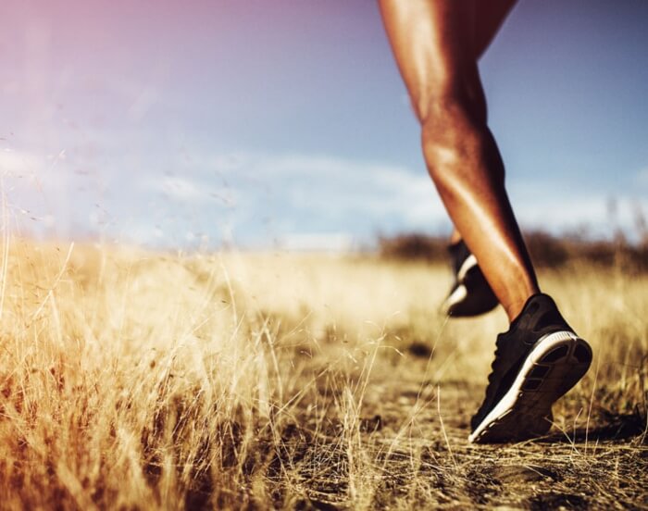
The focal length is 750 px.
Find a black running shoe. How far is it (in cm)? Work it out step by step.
Position in the image: (529, 374)
Opposite edges: (496, 441), (559, 313)
Apparent size = √((559 − 496)² + (441 − 313)²) = 143 px
Physical size ≈ 20.0 cm
Depth = focal length × physical size / apparent size = 750 × 20.0 / 143 = 104.9 cm
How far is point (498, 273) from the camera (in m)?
1.120
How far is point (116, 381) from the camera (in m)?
1.048
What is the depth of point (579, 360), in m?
1.023
